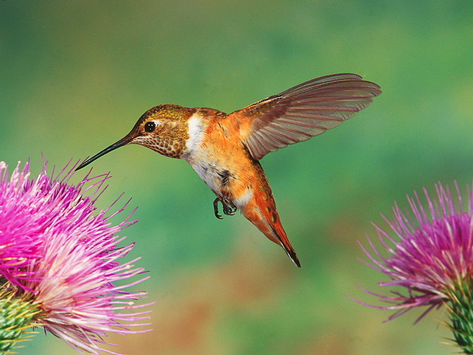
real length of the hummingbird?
approximately 95 mm
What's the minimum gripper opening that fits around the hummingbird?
approximately 51 mm
